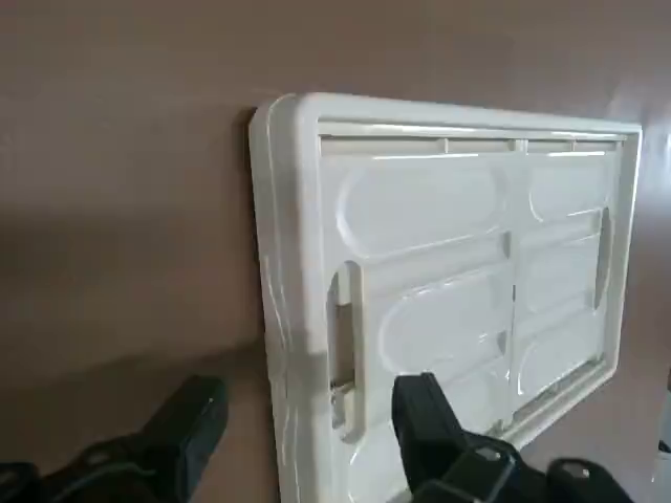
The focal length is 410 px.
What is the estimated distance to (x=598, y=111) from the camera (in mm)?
459

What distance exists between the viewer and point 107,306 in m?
0.189

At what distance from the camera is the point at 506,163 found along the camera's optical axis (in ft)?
1.001

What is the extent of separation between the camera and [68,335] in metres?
0.182

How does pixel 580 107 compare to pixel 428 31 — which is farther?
pixel 580 107

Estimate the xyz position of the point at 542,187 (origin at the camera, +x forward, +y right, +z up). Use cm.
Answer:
(34.2, 17.3, 5.8)

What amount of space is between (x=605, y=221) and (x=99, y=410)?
47.8 centimetres

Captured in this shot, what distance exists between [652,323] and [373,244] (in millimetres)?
659

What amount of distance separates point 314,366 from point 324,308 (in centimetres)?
3.0

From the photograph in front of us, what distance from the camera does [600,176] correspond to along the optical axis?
405 millimetres

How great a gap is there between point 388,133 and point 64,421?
0.213 m

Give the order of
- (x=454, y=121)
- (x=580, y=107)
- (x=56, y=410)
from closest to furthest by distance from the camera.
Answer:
(x=56, y=410) < (x=454, y=121) < (x=580, y=107)

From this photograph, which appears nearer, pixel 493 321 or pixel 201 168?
pixel 201 168

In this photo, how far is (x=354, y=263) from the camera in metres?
0.229

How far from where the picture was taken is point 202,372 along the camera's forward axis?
0.222 m

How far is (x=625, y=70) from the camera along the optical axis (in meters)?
0.488

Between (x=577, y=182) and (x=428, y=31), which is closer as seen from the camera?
(x=428, y=31)

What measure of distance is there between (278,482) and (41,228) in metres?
0.202

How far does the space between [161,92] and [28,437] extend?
16.7 cm

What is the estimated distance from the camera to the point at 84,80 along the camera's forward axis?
0.561 feet

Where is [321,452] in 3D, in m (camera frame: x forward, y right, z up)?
(0.217, -0.009, -0.106)

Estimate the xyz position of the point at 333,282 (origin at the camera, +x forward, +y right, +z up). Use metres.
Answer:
(0.225, -0.003, -0.015)

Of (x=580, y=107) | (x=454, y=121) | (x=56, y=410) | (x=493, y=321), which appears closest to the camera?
(x=56, y=410)
